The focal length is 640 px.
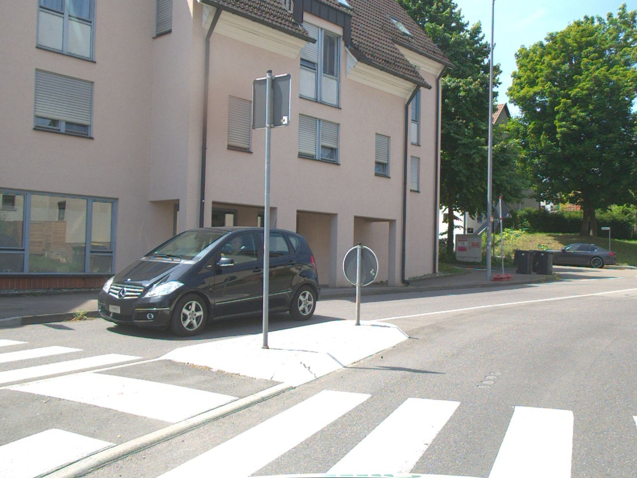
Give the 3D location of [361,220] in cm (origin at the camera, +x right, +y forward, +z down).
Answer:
(160, 2378, -64)

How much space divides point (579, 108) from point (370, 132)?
28953 millimetres

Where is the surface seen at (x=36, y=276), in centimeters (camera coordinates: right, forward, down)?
(-660, 1527, 83)

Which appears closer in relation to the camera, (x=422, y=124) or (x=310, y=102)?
(x=310, y=102)

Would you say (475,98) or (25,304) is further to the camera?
(475,98)

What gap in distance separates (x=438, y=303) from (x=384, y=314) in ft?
9.40

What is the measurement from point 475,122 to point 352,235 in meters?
12.1

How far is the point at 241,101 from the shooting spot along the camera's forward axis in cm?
1753

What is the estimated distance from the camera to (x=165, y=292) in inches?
365

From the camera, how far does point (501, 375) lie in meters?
7.11

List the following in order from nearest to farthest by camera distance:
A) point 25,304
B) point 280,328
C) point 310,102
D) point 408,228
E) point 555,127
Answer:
point 280,328 → point 25,304 → point 310,102 → point 408,228 → point 555,127

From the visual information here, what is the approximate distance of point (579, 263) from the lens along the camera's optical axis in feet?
136

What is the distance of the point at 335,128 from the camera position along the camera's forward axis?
20286mm

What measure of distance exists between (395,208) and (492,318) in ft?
34.7

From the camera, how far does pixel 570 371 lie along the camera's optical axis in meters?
7.34

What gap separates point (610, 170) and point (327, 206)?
1286 inches

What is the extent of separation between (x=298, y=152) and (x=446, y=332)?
9.83 meters

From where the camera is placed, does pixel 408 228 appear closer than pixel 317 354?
No

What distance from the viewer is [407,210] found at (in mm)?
22985

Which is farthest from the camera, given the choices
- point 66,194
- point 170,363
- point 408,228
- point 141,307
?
point 408,228

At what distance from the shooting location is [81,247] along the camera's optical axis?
53.2 feet

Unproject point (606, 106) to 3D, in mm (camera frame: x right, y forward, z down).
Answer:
(20347, 44799, -8871)

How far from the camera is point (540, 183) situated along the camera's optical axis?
167ft
